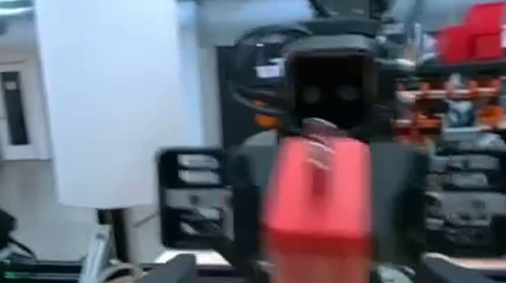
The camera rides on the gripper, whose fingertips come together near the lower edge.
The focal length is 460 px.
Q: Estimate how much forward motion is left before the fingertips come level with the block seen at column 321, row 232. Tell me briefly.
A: Approximately 0.7 in.
